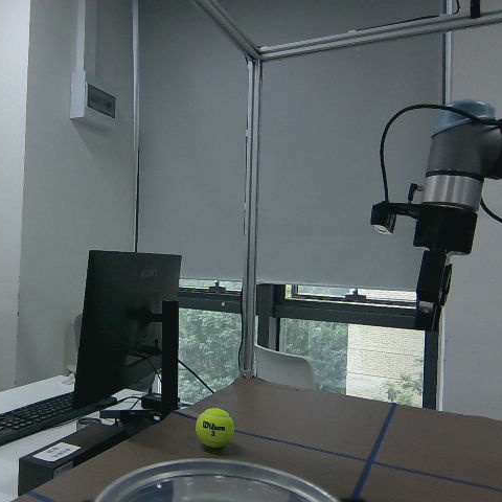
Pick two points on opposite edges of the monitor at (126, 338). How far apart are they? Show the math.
Actual span ≈ 31.2 cm
Opposite edges: (125, 387), (128, 252)
Span in pixels = √((128 − 125)² + (387 − 252)²) = 135 px
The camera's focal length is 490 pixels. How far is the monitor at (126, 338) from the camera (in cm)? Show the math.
Depth = focal length × actual span / span in pixels = 490 × 31.2 / 135 = 113.2 cm
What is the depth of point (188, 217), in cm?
286.2
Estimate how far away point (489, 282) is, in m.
2.02
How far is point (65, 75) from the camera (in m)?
2.50
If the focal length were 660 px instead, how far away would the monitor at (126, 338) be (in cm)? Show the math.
Depth = focal length × actual span / span in pixels = 660 × 31.2 / 135 = 152.5 cm
